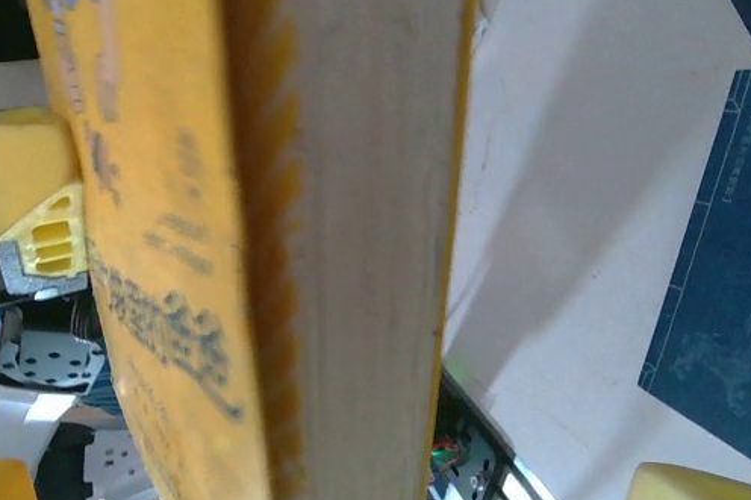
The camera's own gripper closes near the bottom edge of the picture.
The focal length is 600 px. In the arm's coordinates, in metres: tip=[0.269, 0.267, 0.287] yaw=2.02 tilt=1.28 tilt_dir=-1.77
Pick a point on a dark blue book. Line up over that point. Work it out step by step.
Dark blue book: pixel (726, 359)
Going straight down, the gripper lands: right of the picture
Offset right in the picture: about -0.123 m
Offset up in the picture: about 0.023 m
Picture right, in the arm's axes = (cos(yaw), sin(yaw)) = (cos(2.02), sin(2.02)) = (-0.434, 0.901)
Picture up, in the arm's axes = (-sin(yaw), cos(yaw)) = (-0.901, -0.434)
Move = offset right * picture right + offset up * picture up = -0.123 * (-0.434, 0.901) + 0.023 * (-0.901, -0.434) = (0.033, -0.121) m
New position = tip + move = (0.269, 0.267) + (0.033, -0.121) = (0.302, 0.146) m
Length of the move = sqrt(0.033^2 + (-0.121)^2) = 0.125 m
Lined up before the move (within 0.02 m)? 0.125 >= 0.02, so no
